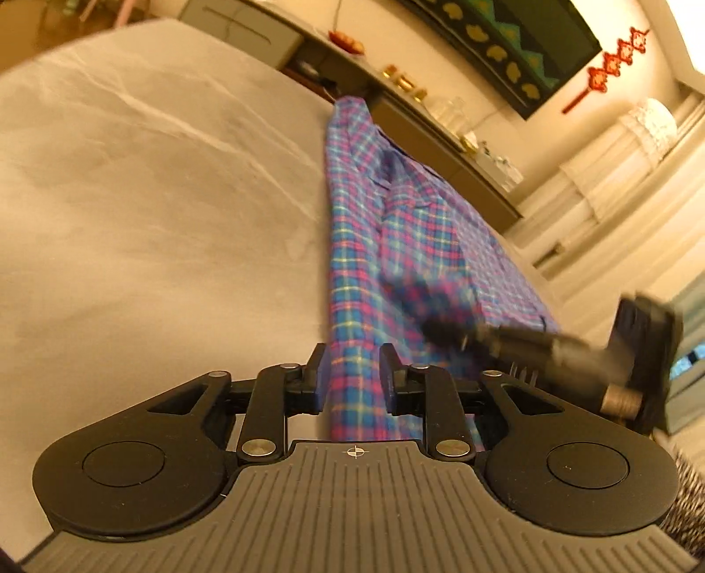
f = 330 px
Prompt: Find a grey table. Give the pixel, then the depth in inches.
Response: (146, 212), 8.2 in

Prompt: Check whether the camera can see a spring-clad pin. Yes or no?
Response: No

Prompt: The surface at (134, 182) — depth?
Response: About 8.4 in

